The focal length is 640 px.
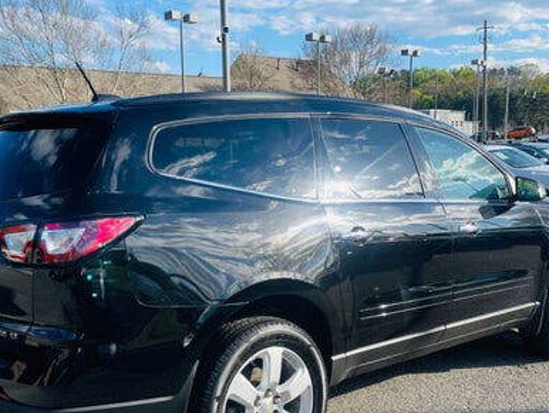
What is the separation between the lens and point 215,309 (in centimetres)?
273

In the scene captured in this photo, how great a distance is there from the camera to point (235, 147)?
310 cm

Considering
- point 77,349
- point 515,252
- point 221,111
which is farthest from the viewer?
point 515,252

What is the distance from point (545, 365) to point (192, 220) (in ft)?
11.0

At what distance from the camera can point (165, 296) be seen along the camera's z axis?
2.59m

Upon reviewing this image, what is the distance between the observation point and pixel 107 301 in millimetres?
2450

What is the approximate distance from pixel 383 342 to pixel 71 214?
6.38ft

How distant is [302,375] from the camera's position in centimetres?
308

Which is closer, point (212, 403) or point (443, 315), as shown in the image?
point (212, 403)

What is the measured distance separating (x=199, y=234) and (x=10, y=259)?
793 millimetres

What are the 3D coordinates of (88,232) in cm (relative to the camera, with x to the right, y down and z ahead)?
(-73, 10, 247)

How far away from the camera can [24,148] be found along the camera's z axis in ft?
9.52

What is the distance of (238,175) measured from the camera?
3.04 metres

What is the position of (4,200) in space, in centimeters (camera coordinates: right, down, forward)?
(-117, -3, 269)

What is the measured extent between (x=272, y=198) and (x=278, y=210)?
0.06 meters

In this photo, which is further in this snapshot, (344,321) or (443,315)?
(443,315)

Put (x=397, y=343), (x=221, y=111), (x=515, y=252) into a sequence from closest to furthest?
(x=221, y=111)
(x=397, y=343)
(x=515, y=252)

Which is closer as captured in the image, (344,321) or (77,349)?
(77,349)

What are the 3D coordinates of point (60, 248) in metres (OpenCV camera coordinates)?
(-0.84, 0.16, 2.45)

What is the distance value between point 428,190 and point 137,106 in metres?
1.93

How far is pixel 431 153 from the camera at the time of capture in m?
4.11

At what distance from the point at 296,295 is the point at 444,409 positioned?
1.53 metres

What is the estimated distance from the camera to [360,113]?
375 centimetres
